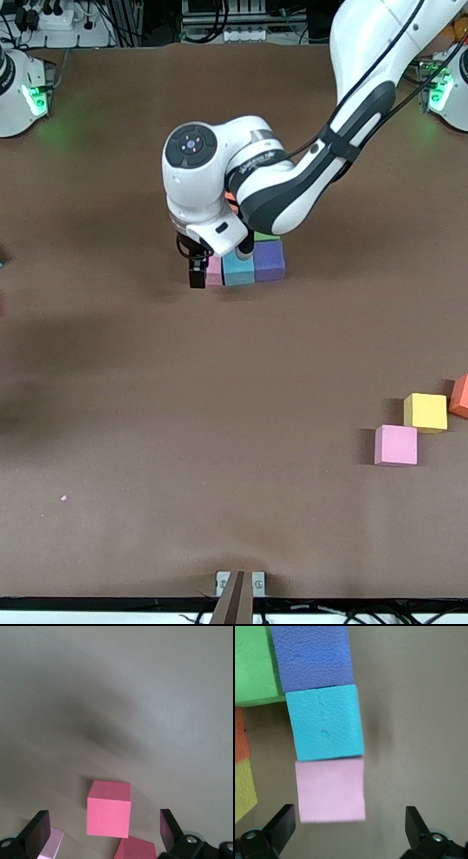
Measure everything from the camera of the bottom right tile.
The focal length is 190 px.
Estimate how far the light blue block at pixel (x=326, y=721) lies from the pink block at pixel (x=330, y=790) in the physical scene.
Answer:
About 5.9 cm
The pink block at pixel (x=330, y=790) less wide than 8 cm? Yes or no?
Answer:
Yes
